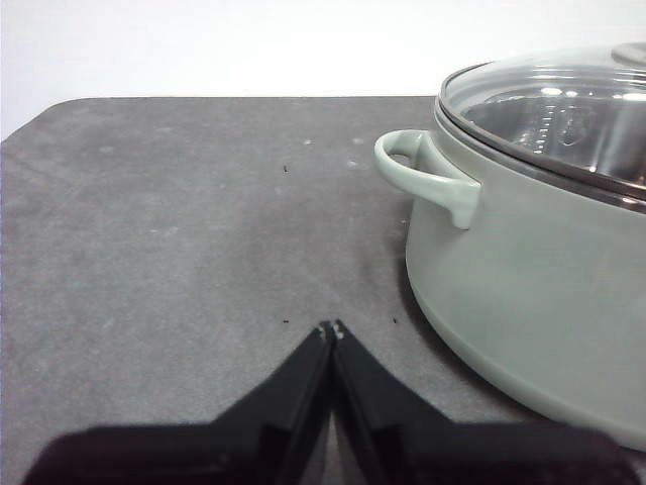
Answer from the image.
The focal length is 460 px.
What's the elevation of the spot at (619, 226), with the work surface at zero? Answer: ~13 centimetres.
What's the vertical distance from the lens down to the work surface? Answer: ~21 centimetres.
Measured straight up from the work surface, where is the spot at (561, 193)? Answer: ~13 centimetres.
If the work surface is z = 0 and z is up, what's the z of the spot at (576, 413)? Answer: ~3 centimetres.
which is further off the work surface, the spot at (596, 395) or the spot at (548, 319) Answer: The spot at (548, 319).
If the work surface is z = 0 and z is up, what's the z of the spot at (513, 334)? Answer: ~6 centimetres.
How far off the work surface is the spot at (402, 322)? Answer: ~0 centimetres.
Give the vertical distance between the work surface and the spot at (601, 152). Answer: ~8 centimetres.
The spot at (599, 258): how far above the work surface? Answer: ~11 centimetres.
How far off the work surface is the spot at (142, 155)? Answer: ~0 centimetres.
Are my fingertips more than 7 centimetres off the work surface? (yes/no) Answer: Yes.
